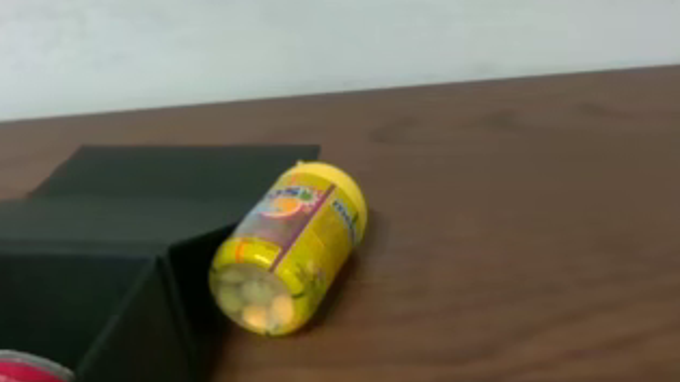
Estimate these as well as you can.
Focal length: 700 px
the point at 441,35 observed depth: 61.1 cm
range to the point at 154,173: 53.9 cm
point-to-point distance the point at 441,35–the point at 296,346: 35.0 cm
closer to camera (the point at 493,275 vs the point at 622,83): the point at 493,275
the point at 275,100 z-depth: 63.9 cm
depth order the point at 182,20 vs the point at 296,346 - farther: the point at 182,20
